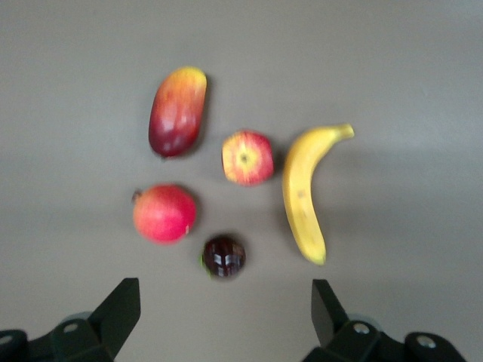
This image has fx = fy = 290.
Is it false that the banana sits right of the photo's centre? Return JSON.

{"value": "no"}

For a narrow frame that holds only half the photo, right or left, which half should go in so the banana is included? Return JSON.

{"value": "right"}

